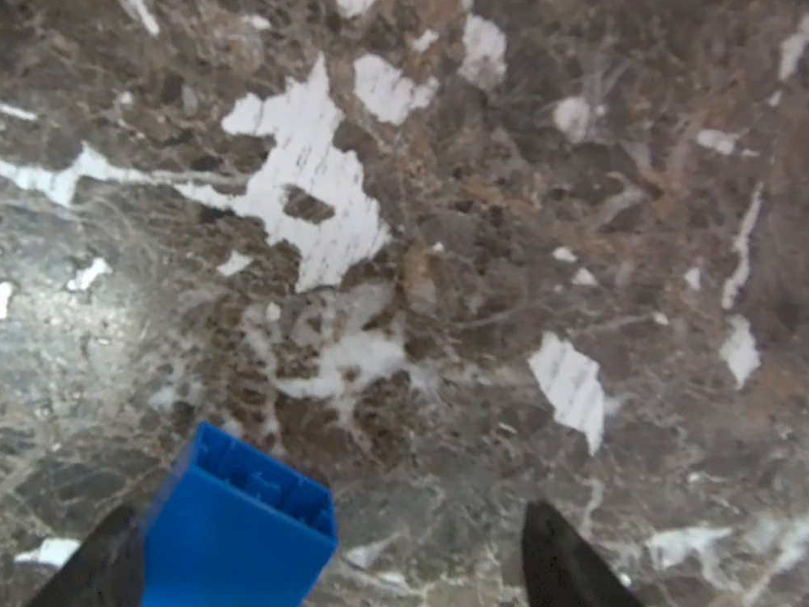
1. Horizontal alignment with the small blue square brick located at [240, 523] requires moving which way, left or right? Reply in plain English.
Pretty sure it's left.
